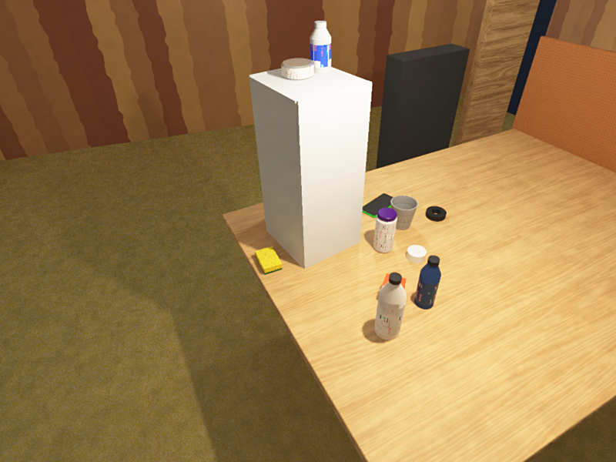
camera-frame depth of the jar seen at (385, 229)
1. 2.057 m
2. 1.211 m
2
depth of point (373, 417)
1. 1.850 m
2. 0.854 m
2
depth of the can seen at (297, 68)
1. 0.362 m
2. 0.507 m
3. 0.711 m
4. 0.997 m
4
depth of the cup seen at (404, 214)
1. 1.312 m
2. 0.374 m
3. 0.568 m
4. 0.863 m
1
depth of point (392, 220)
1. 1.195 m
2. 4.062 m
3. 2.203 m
1
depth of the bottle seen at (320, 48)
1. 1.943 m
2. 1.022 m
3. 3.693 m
2
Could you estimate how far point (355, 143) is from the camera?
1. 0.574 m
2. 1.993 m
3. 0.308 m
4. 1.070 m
4
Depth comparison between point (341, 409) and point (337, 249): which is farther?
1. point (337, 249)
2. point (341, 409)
1
